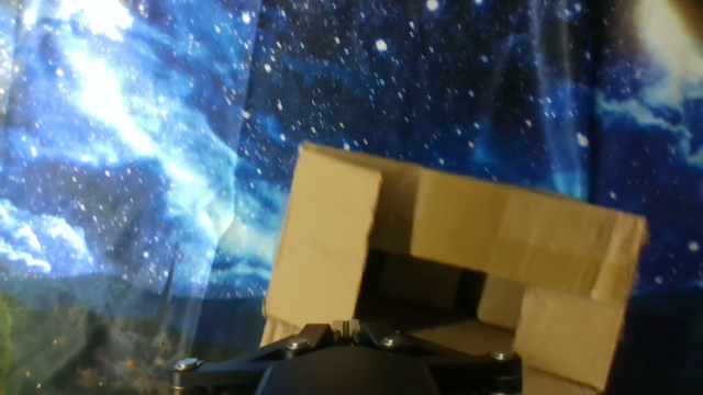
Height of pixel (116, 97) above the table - 0 centimetres
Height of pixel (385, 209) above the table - 13 centimetres
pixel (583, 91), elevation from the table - 2 centimetres
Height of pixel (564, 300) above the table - 13 centimetres
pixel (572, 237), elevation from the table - 14 centimetres
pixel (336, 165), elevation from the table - 15 centimetres
